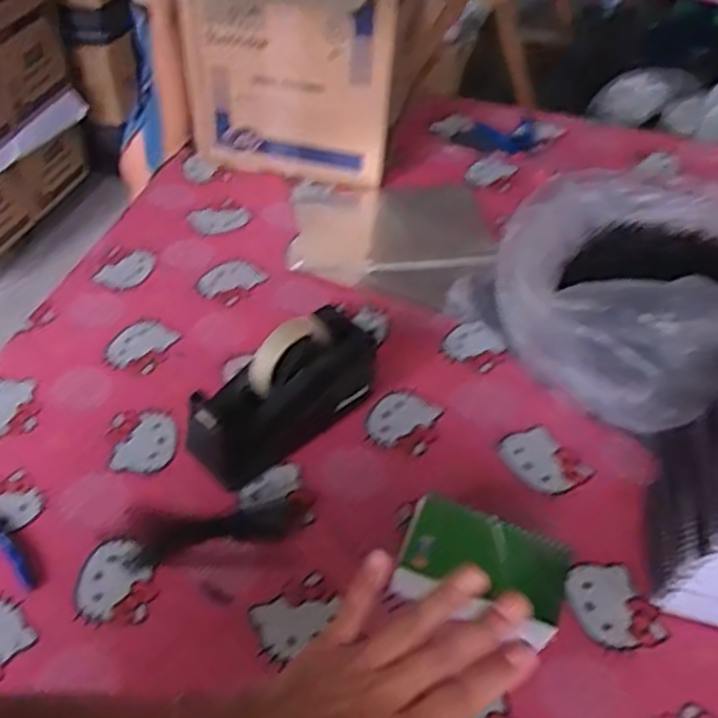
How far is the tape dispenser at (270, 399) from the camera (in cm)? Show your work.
Edges: (198, 462), (367, 329)
Actual size ≈ 21.7 cm
Size in pixels = sqrt((367 - 198)^2 + (462 - 329)^2) = 215 px
Focal length ≈ 720 px
Depth = focal length * actual size / size in pixels = 720 * 21.7 / 215 = 72.7 cm
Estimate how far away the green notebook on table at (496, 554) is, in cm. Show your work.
Edges: (403, 541), (563, 603)
Actual size ≈ 14.6 cm
Size in pixels = sqrt((563 - 403)^2 + (603 - 541)^2) = 172 px
Depth = focal length * actual size / size in pixels = 720 * 14.6 / 172 = 61.1 cm
